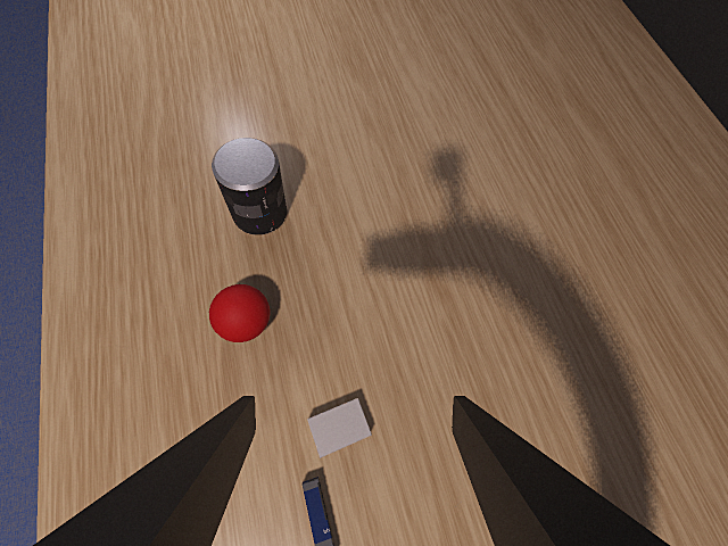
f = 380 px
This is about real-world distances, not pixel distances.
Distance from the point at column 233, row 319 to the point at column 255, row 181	15.2 cm
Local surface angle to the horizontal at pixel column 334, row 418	0°
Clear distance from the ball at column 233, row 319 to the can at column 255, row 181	8.5 cm
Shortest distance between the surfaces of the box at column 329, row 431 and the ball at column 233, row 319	10.7 cm
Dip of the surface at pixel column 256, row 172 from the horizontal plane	0°
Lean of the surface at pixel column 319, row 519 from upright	90°
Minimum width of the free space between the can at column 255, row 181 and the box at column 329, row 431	24.2 cm
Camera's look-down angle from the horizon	66°
